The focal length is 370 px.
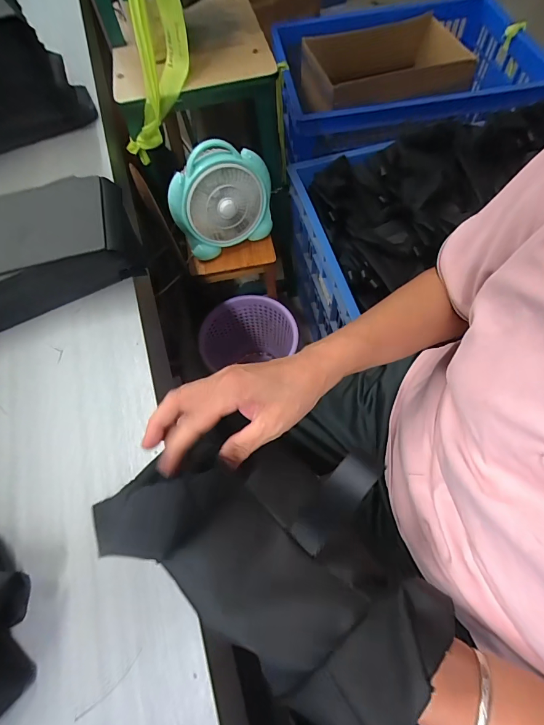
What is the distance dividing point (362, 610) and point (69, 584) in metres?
0.294

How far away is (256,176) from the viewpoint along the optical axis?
0.814 metres

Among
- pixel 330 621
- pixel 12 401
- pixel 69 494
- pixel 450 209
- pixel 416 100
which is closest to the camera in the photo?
pixel 330 621

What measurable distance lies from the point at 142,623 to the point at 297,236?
104.1 cm

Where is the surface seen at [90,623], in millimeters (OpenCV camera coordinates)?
(-173, 250, 351)

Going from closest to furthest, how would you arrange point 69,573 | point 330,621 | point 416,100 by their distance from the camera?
point 330,621 < point 69,573 < point 416,100

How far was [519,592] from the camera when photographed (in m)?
0.234

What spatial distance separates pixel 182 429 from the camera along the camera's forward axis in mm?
294

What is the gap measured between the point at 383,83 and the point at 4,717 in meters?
1.507

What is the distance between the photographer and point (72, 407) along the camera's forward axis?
0.460 meters

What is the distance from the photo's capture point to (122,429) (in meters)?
0.440

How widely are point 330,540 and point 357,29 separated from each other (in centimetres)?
173.2

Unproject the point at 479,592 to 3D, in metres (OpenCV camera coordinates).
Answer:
(0.176, 0.195, 0.311)

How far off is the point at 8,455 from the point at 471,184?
3.386 feet

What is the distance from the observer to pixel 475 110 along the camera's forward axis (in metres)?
1.062

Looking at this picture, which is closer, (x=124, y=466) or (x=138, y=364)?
(x=124, y=466)

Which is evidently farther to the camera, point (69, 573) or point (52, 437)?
point (52, 437)

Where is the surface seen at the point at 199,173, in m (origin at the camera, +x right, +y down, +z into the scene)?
(-0.153, -0.399, 0.778)

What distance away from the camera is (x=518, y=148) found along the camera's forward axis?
0.887 m

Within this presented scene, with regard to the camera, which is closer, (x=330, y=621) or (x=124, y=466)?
(x=330, y=621)

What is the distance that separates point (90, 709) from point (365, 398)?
434mm

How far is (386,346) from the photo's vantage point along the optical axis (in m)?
0.357

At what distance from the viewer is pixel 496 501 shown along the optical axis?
24.3cm
